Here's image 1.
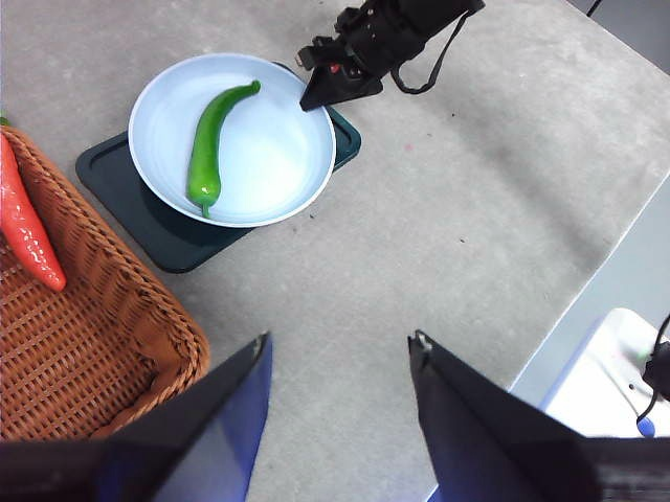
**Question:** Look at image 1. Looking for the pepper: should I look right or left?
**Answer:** Left.

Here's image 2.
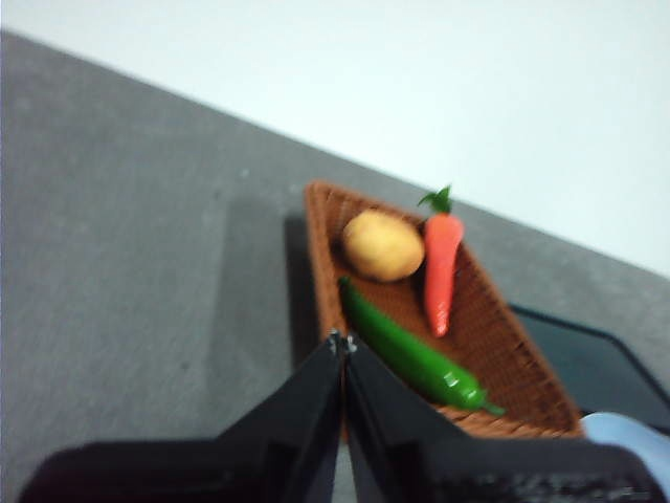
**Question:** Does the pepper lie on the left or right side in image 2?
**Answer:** Right.

